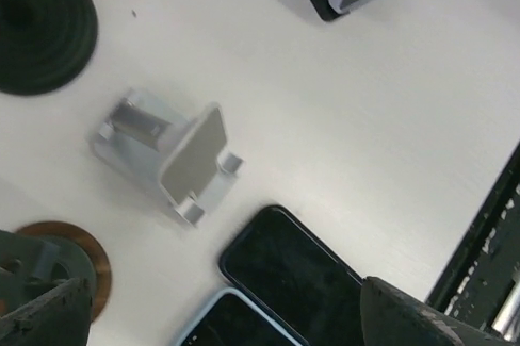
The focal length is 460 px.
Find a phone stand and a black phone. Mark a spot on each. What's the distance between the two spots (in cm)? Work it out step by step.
Phone stand: pixel (180, 154), depth ≈ 28.5 cm
Black phone: pixel (280, 264), depth ≈ 38.0 cm
Offset in the image plane ≈ 10.4 cm
Depth offset = 38.0 - 28.5 = 9.5 cm
Distance = √(offset in the image plane² + depth offset²) = √(10.4² + 9.5²) = 14.1 cm
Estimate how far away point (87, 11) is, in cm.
36.0
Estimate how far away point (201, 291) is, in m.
0.379
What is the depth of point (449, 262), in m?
0.416
